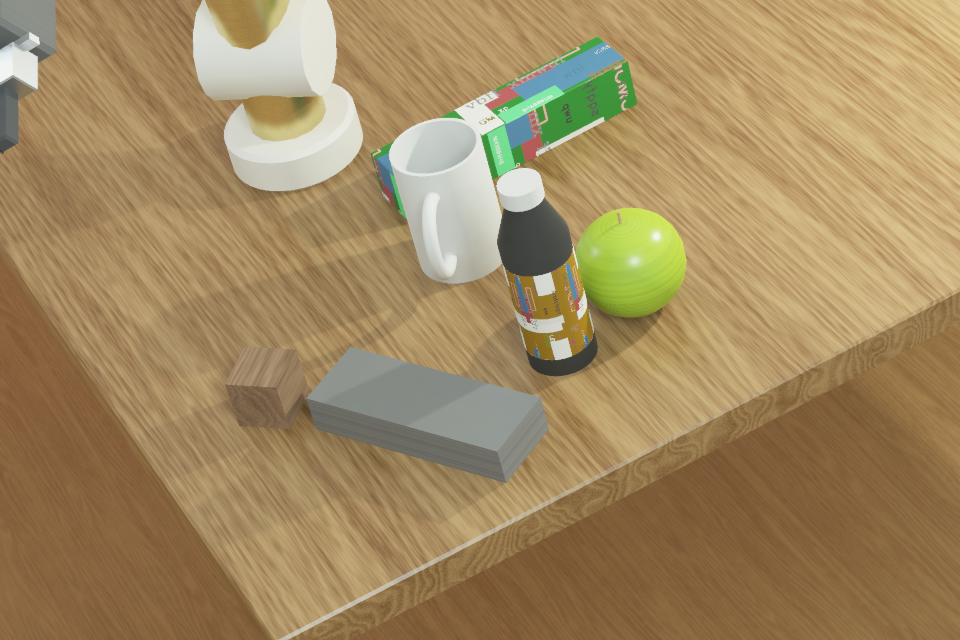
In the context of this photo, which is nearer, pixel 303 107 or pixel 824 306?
pixel 824 306

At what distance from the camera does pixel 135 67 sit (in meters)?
2.597

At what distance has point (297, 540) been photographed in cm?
212.4

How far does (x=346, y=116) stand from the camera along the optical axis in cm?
242.2

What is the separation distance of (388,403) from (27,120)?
551 millimetres

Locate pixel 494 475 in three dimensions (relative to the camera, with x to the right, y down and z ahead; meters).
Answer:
(0.010, 0.103, 2.125)

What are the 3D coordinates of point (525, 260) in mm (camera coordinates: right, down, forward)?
(30, -40, 2129)

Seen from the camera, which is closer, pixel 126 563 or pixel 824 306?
pixel 824 306

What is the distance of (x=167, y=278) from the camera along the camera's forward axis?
2.373 meters

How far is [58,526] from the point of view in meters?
3.398

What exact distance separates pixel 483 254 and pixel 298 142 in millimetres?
206

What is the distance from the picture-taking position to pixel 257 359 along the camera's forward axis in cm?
221.5

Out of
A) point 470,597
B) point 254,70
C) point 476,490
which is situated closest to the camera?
point 476,490

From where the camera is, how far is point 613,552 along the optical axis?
3.189 metres

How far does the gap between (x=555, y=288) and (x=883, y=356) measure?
0.230 meters

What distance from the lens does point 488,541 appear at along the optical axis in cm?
209.4

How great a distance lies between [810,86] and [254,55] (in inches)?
16.32

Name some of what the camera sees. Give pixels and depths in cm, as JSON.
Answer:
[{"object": "mug", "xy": [448, 199], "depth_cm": 224.7}]
